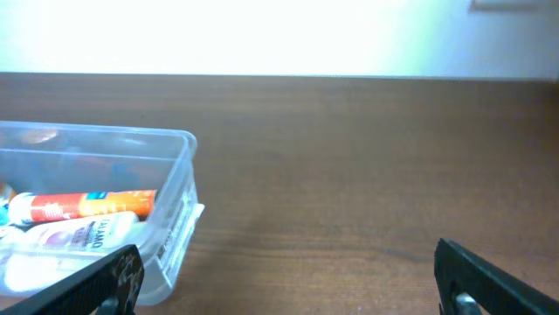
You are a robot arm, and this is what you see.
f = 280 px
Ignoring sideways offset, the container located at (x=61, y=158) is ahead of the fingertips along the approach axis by 7.7 in.
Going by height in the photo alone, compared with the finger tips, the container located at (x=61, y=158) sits higher.
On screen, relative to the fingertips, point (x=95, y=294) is lower.
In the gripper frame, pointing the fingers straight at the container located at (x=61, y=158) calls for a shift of 9.0 in to the left and 2.1 in down.
